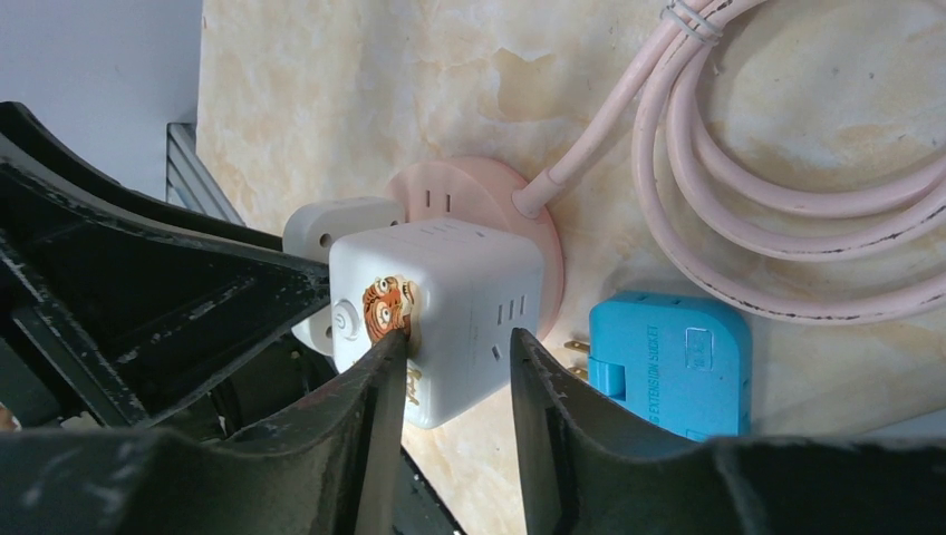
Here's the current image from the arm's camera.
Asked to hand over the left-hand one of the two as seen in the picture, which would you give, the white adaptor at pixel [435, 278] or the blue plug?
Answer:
the white adaptor
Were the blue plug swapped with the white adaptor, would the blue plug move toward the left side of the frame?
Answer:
yes
